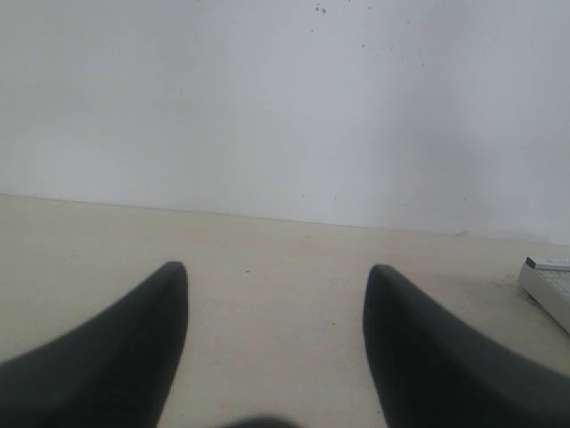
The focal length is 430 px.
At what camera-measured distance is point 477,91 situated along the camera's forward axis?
630mm

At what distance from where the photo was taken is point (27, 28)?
0.58 m

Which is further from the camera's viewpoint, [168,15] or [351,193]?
[351,193]

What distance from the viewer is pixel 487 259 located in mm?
657

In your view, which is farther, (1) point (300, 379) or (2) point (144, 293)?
(1) point (300, 379)

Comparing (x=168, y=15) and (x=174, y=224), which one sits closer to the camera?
(x=168, y=15)

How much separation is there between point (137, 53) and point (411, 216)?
48.4 centimetres

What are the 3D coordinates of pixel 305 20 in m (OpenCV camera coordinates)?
(0.037, -0.235, 0.584)

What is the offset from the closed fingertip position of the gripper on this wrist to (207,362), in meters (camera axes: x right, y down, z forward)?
(-0.067, 0.130, 0.287)

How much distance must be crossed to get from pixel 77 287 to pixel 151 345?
457 millimetres

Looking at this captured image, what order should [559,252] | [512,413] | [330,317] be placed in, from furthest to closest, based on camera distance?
[559,252], [330,317], [512,413]

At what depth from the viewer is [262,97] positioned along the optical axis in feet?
2.04

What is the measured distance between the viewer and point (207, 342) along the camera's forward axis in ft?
1.42

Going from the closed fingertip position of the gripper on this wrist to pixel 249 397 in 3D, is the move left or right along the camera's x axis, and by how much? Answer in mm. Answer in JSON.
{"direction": "left", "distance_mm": 25}

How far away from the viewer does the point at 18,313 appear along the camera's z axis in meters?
0.44

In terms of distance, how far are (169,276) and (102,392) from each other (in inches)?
1.63

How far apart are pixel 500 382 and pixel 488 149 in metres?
0.68

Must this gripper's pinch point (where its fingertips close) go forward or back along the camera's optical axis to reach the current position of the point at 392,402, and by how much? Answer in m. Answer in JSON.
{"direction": "back", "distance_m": 0.022}

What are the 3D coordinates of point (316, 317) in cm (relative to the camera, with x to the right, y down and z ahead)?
(4.3, 13.9, 48.4)

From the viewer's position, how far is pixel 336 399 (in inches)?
15.06

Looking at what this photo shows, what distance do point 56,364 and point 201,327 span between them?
0.41 m

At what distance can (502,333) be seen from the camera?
49.3 cm

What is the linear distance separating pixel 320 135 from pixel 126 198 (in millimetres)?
318

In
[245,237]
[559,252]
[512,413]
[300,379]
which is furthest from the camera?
[559,252]

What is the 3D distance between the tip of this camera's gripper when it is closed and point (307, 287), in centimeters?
42.7

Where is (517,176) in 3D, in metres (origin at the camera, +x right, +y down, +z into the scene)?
(0.379, -0.030, 0.687)

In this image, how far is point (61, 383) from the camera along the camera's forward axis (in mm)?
59
